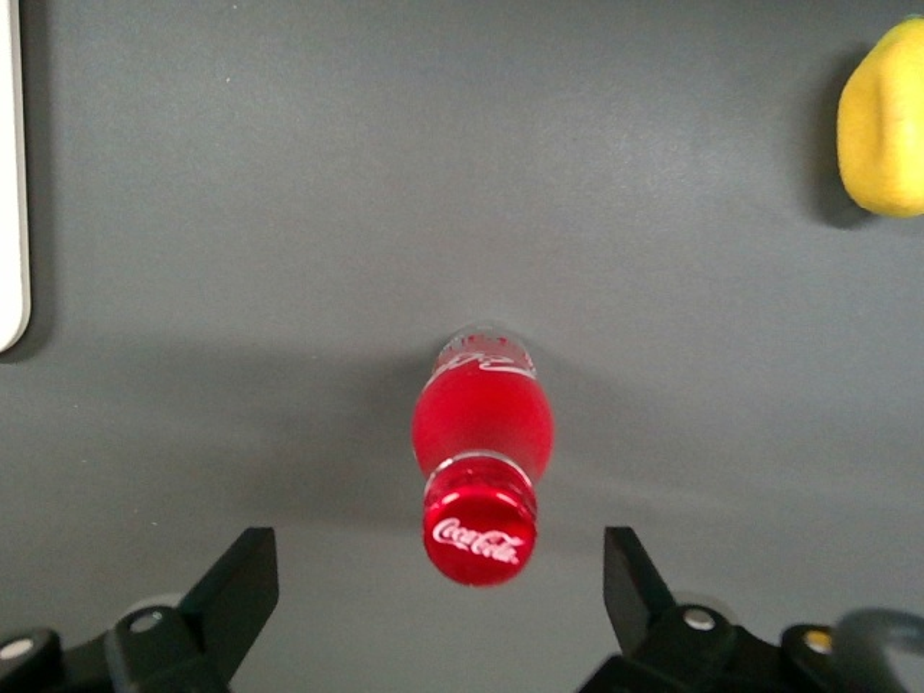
* **camera depth of the bottle @ <482, 426>:** 157 mm
* **range the bottle @ <482, 426> to the cap @ <480, 497>:** 35 mm
* **the cap @ <480, 497>_width:** 25 mm
* **distance camera to the cap @ <480, 497>:** 124 mm
